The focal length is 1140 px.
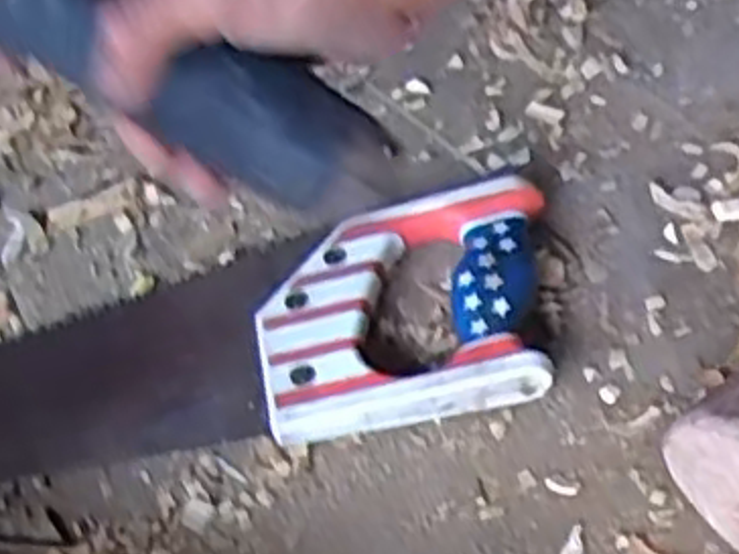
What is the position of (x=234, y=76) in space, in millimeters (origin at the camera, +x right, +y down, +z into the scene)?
(-42, -62, 352)

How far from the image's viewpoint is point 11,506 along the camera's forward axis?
0.495 meters

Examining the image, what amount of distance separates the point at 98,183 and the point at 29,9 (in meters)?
0.264

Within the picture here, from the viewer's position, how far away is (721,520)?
0.460m

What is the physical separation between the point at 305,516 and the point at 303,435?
0.035m

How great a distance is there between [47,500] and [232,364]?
0.334 feet

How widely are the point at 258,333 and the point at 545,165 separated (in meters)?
0.179

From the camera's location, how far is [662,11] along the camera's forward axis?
0.651 meters

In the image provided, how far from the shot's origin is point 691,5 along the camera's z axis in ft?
2.145

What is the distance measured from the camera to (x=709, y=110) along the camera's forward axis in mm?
610

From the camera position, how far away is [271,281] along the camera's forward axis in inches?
21.46

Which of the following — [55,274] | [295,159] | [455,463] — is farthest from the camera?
[55,274]

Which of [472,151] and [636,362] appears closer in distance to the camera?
[636,362]

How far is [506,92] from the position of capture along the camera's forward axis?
2.067 ft

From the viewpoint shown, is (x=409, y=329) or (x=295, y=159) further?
(x=409, y=329)

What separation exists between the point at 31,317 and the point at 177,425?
0.106 meters

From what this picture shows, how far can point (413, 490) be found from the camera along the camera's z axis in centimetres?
49.7

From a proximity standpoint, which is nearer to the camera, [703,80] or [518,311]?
[518,311]

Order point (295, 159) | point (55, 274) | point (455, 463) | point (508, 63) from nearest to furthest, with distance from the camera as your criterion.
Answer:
1. point (295, 159)
2. point (455, 463)
3. point (55, 274)
4. point (508, 63)

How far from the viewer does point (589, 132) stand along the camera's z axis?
60.8 centimetres

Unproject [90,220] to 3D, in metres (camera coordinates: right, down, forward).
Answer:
(-0.146, -0.030, 0.592)

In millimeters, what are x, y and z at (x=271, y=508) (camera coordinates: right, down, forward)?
(-43, 101, 494)

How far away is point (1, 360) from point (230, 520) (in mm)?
144
